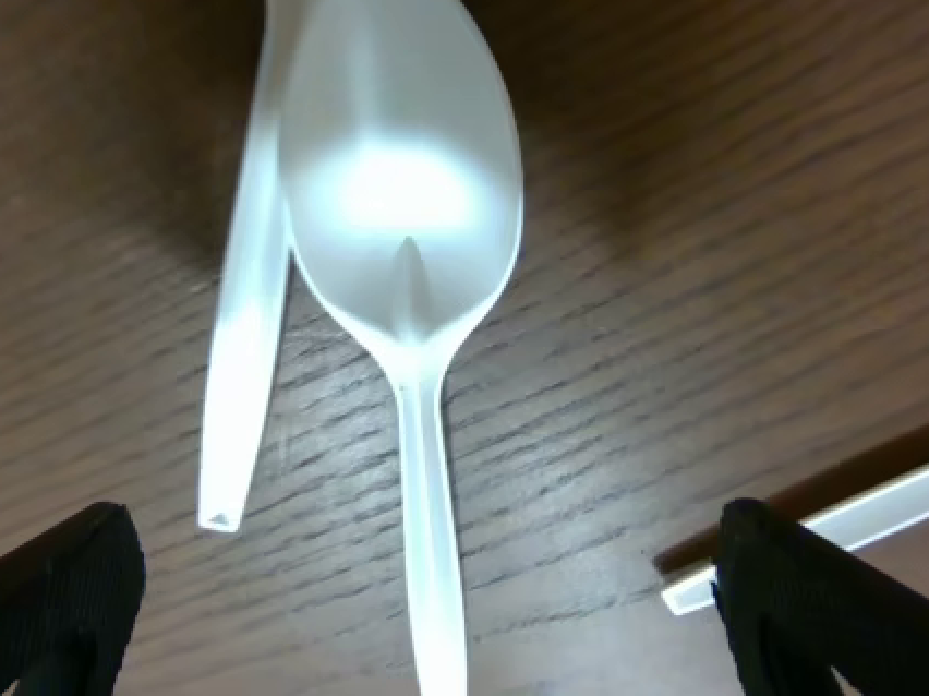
In this image, how far are the gripper's fingertips from the white spoon handle at (428, 518)?
[A] 2.0in [B] 1.0in
Answer: A
